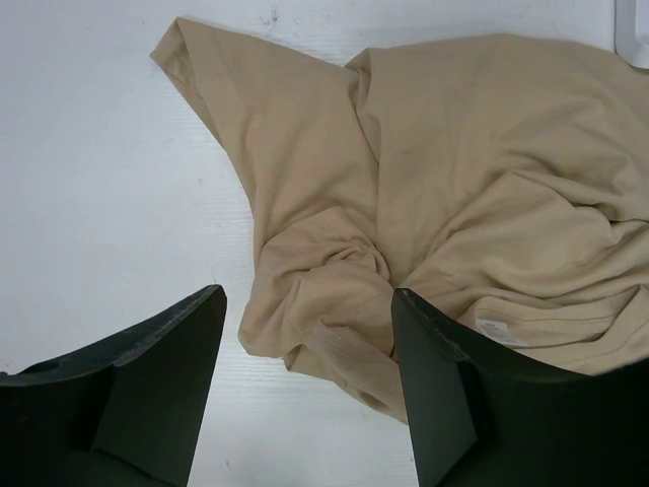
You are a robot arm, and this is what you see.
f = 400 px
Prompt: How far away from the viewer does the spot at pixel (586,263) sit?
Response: 0.292 m

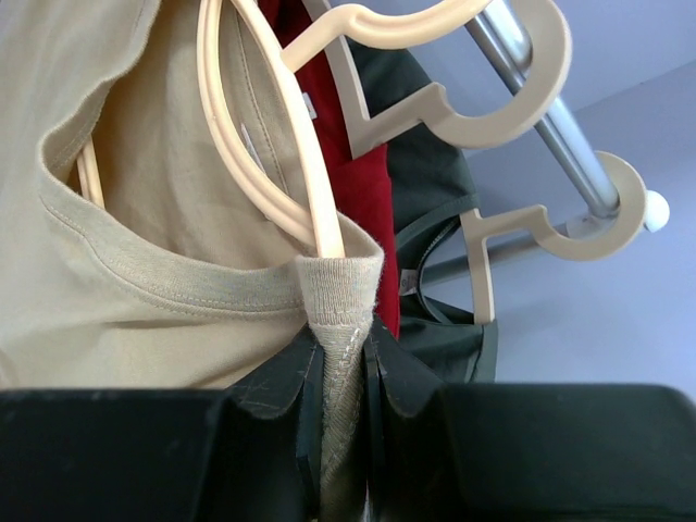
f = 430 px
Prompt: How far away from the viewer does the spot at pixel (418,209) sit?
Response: 0.382 m

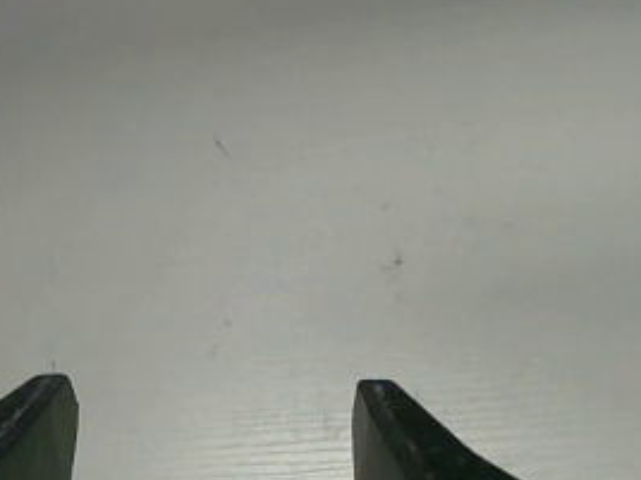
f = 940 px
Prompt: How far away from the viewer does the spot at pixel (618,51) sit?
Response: 0.542 m

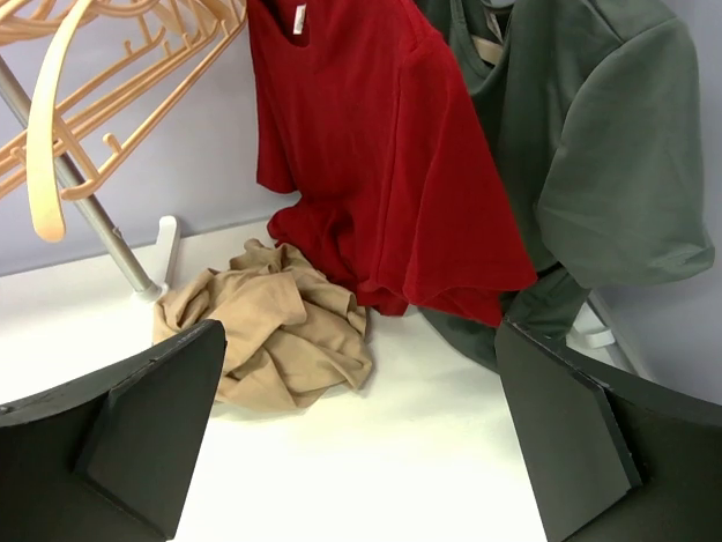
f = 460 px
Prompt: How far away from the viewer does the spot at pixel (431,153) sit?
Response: 0.285 m

